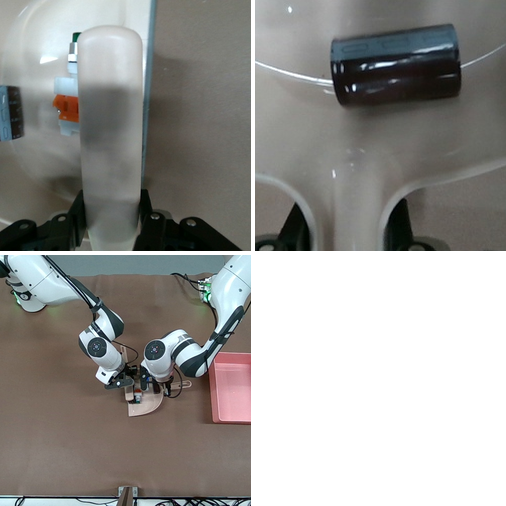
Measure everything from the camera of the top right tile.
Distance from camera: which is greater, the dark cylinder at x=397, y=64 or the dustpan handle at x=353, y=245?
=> That would be the dark cylinder.
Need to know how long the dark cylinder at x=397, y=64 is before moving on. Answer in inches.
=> Somewhere around 2.2 inches.
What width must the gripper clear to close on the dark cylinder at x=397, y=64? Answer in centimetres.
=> 3.2 centimetres wide.
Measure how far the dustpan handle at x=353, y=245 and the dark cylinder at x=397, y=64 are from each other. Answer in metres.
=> That's roughly 0.077 metres.
